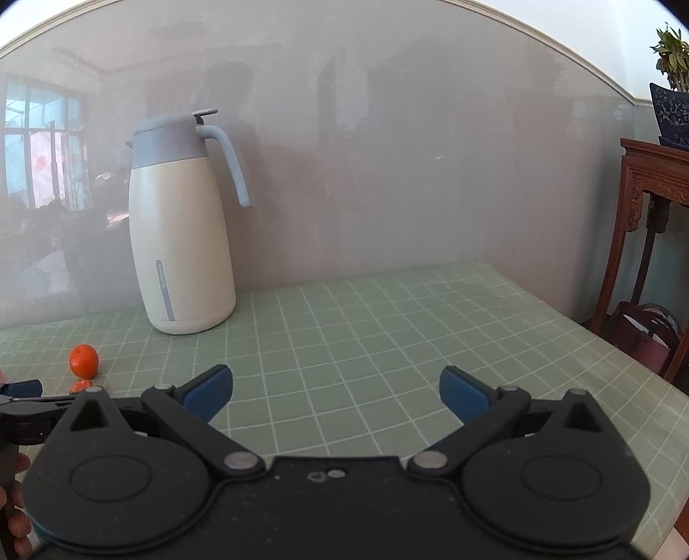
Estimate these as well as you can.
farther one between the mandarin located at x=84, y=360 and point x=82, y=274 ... point x=82, y=274
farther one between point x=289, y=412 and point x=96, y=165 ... point x=96, y=165
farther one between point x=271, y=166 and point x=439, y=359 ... point x=271, y=166
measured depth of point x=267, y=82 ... 39.0 cm
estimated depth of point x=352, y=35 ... 38.7 cm
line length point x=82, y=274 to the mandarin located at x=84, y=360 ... 23.4 cm
